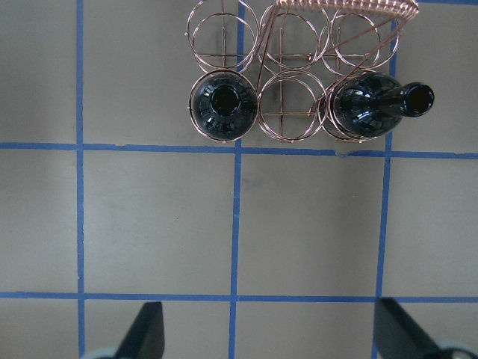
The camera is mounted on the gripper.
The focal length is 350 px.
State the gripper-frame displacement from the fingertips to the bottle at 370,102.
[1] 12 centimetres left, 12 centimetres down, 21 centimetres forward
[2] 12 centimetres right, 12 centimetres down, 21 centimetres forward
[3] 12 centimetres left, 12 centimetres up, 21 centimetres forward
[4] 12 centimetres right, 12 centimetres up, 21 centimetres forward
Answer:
4
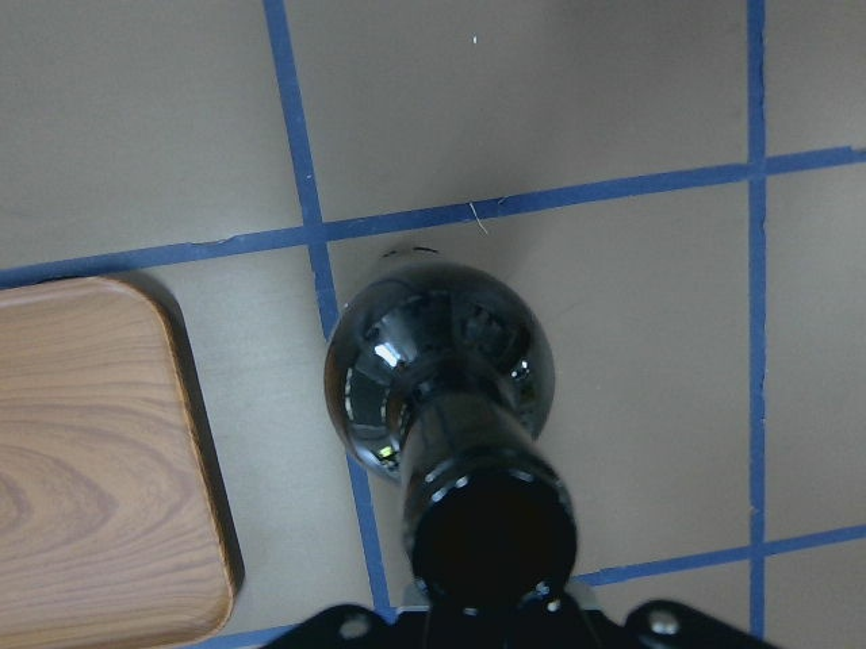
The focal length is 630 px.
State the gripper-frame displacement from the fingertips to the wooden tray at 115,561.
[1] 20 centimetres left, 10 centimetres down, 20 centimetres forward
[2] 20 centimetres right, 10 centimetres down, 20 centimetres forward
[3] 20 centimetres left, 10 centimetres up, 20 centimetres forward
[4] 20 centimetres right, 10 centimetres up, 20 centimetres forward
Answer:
1
